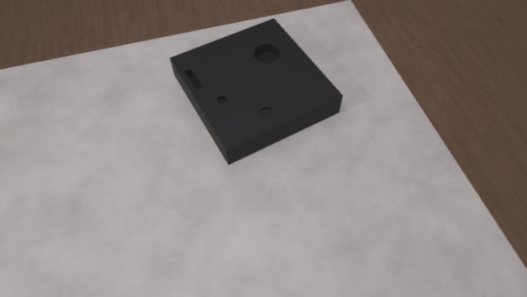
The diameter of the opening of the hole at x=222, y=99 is 12 millimetres.
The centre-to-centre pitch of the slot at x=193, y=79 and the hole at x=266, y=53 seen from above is 108 millimetres.
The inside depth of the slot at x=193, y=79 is 13 millimetres.
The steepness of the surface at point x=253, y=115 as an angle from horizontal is 0°.
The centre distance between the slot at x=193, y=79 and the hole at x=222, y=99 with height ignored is 53 millimetres.
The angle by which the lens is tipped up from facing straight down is 34°.
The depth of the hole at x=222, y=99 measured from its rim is 6 millimetres.
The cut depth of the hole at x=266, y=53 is 15 millimetres.
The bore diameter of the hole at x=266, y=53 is 37 millimetres.
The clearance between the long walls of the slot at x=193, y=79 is 10 millimetres.
